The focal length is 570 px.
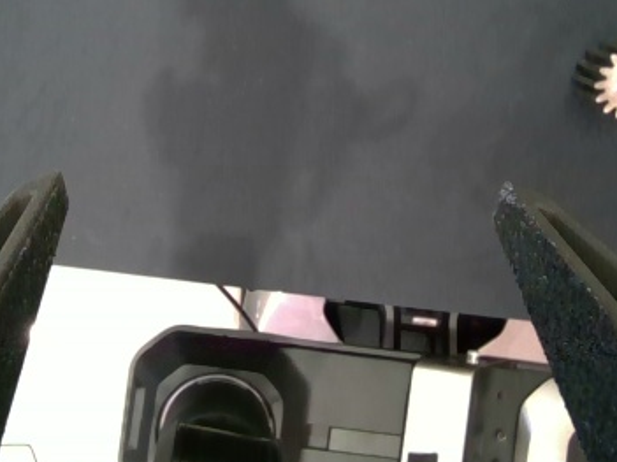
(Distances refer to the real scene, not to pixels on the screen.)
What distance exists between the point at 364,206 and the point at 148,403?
0.236 meters

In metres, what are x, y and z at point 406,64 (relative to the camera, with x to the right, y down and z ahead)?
(0.057, -0.099, 0.344)

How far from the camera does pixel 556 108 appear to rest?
0.365 m

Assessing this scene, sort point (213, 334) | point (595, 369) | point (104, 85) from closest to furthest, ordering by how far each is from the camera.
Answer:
1. point (595, 369)
2. point (104, 85)
3. point (213, 334)

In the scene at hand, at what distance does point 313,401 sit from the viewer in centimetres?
47.5

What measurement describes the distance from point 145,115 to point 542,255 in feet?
0.922

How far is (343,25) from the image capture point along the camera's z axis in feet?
1.086

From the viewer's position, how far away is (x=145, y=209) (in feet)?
1.209

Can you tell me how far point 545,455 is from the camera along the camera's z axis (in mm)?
523

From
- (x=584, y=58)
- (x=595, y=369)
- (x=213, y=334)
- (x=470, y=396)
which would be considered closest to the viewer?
(x=595, y=369)

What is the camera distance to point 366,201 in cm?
38.1

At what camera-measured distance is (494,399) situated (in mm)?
530

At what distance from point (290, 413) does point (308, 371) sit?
37mm

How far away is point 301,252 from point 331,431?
17.4 cm

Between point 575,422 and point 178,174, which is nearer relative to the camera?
point 575,422

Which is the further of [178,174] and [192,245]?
[192,245]

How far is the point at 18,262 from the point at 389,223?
0.316 metres

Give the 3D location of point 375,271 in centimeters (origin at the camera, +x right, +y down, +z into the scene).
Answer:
(4.4, 2.8, 40.5)

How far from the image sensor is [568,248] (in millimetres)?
107

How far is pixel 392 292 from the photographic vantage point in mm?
414

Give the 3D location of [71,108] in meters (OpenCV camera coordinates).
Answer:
(-0.146, -0.076, 0.334)

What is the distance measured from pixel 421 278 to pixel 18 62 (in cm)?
29.8

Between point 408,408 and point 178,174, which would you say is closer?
point 178,174
